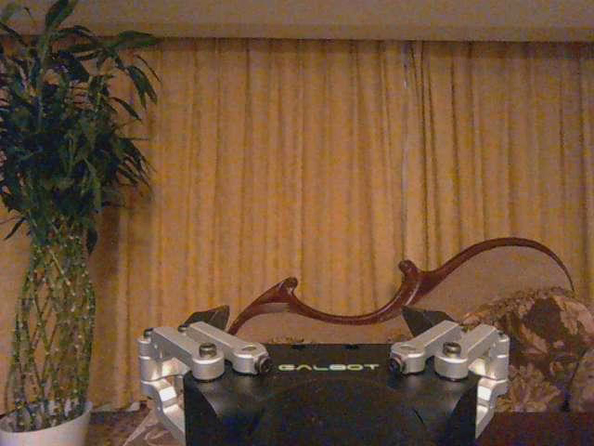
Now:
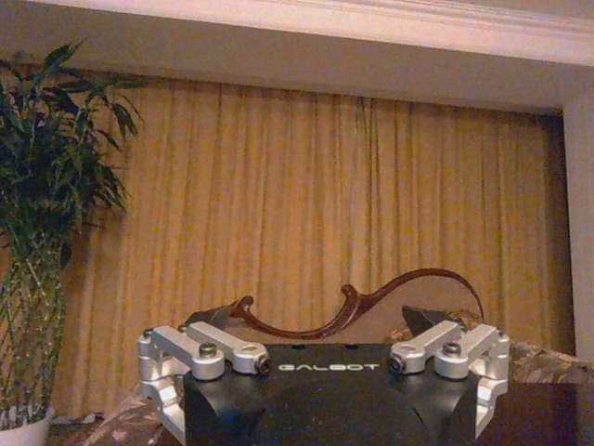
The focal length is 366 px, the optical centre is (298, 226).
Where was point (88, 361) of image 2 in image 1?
[128, 350]
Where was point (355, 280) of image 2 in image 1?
[413, 254]
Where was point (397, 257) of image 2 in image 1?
[461, 226]
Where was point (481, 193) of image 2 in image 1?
[559, 146]
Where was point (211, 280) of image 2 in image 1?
[249, 260]
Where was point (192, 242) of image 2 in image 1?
[227, 219]
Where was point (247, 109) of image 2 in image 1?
[278, 65]
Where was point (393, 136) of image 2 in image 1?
[449, 84]
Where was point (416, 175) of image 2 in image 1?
[478, 129]
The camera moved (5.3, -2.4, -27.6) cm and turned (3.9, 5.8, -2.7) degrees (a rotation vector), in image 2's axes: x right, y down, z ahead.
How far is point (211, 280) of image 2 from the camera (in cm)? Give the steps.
Same point in image 1: (249, 260)
Lens distortion: small
Corrected for the turn = (249, 260) rotated by (-3.9, -5.8, 2.7) degrees = (208, 283)
Shift in x = 208 − 211 = -3 px, too small to triangulate
Depth ≈ 247.0 cm
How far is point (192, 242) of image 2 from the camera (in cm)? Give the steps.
Same point in image 1: (227, 219)
Lens distortion: small
Corrected for the turn = (227, 219) rotated by (-3.9, -5.8, 2.7) degrees = (187, 240)
Shift in x = 187 − 192 = -5 px, too small to triangulate
Depth ≈ 247.5 cm
